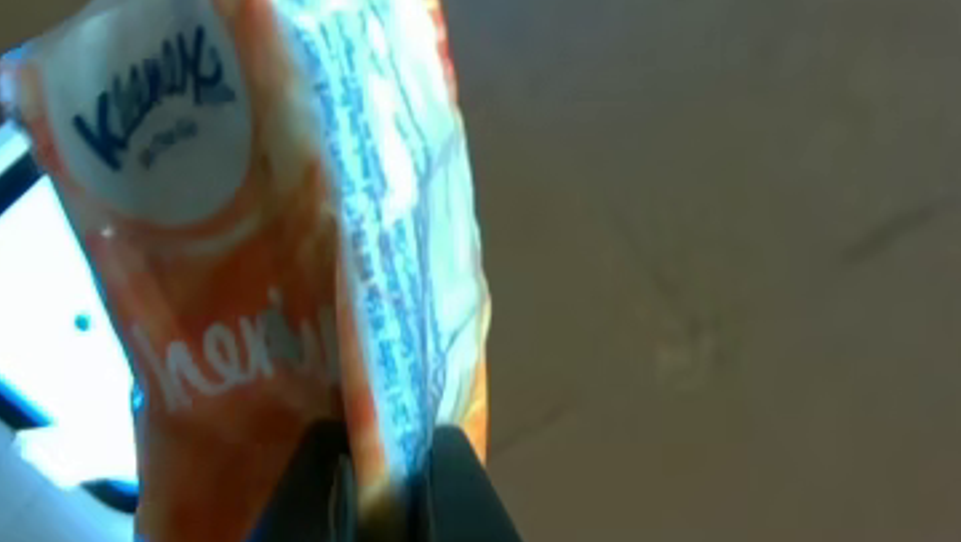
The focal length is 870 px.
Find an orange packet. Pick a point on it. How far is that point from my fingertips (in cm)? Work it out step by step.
Where the fingertips would meet: at (396, 469), depth ≈ 9.5 cm
Orange packet: at (230, 102), depth ≈ 8.2 cm
Ahead = object depth - fingertip depth = 8.2 - 9.5 = -1.3 cm
Right of the fingertips ≈ -1.6 cm
Down from the fingertips ≈ -3.9 cm
Distance = √(ahead² + right² + down²) = √((-1.3)² + (-1.6)² + (-3.9)²) = 4.4 cm
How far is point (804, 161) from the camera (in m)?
0.238
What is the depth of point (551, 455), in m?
0.311
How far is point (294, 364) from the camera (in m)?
0.089
